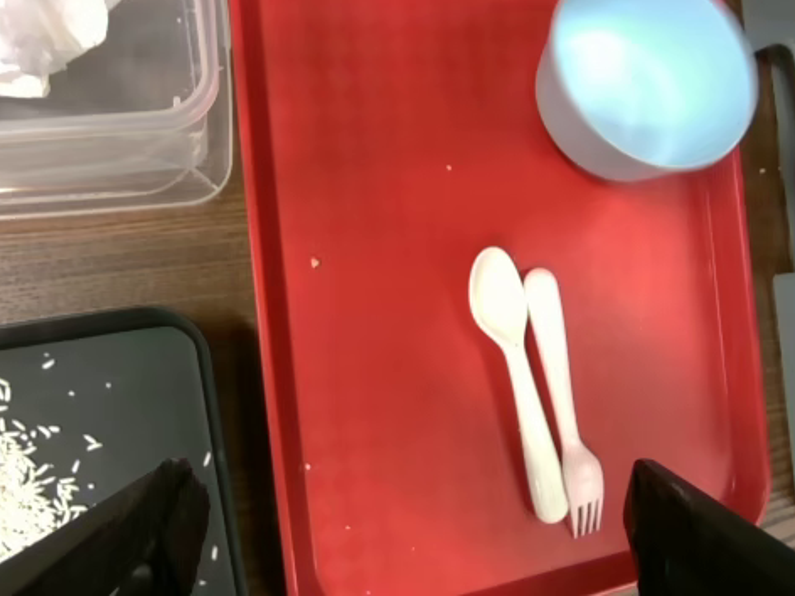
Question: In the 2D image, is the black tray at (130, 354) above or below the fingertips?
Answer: Above

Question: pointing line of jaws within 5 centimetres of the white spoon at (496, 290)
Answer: No

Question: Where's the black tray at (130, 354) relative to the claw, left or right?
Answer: Left

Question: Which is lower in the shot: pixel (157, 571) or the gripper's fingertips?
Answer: Pixel (157, 571)

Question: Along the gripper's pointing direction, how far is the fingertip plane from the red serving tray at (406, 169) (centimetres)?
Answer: 22.4 centimetres

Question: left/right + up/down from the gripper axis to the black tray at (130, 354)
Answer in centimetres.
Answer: Left 13.4 centimetres / down 6.5 centimetres

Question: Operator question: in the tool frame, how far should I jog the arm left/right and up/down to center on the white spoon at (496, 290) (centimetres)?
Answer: Right 4.3 centimetres / down 5.6 centimetres

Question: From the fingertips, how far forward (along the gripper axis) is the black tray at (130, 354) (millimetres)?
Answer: 146 millimetres

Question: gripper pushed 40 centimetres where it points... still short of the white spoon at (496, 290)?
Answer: No

